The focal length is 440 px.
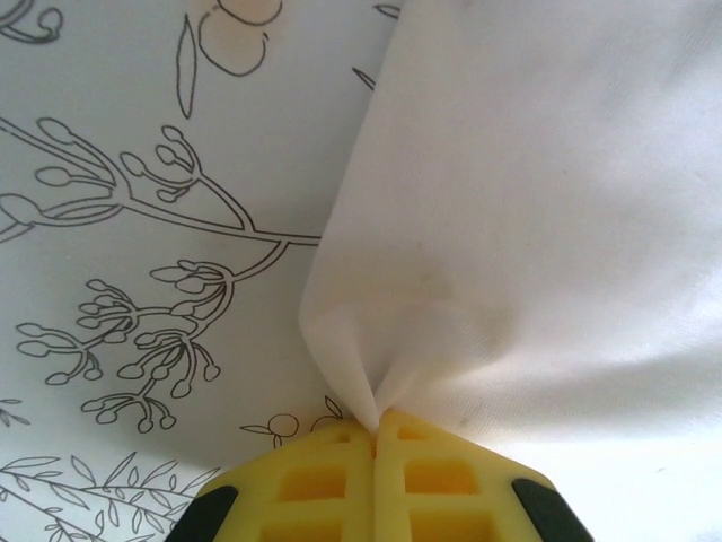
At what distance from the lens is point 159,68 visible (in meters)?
0.06

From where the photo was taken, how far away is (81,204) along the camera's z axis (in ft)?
0.22

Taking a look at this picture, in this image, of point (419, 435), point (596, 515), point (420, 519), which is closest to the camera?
point (420, 519)

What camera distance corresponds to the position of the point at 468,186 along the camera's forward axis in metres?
0.08

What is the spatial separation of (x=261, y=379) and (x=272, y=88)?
0.171 feet

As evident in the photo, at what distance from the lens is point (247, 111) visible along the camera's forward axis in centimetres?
6.7

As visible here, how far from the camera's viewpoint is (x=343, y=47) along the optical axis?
6.7 cm

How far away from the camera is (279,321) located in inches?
3.18

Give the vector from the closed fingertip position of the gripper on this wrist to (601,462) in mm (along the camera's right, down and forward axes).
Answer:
(57, 13, 14)

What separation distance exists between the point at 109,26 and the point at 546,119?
6.9 centimetres

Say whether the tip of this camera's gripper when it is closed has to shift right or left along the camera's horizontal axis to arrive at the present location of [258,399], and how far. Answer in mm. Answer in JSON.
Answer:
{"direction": "left", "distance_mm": 23}

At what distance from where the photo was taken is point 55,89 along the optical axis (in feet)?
0.20

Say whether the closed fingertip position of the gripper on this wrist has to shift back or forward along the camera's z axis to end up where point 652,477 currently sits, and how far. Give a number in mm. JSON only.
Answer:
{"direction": "forward", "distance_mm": 21}

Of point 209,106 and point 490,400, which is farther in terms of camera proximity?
point 490,400

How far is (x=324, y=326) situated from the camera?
82 millimetres

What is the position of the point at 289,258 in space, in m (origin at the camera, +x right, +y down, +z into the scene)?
(-0.013, -0.002, 0.077)

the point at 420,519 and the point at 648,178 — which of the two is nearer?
the point at 420,519

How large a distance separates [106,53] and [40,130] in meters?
0.01

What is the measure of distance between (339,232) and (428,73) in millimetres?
29

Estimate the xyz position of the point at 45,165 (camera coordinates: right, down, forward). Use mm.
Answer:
(-47, -16, 64)

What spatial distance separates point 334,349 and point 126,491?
51 mm

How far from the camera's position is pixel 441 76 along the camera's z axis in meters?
0.07

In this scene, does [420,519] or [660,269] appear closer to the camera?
[420,519]

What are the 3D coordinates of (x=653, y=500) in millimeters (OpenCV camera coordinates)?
(79, 62, 119)

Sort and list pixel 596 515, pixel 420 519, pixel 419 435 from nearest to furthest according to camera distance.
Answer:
pixel 420 519 → pixel 419 435 → pixel 596 515

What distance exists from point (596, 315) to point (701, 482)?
0.07 meters

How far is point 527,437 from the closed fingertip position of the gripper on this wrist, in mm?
36
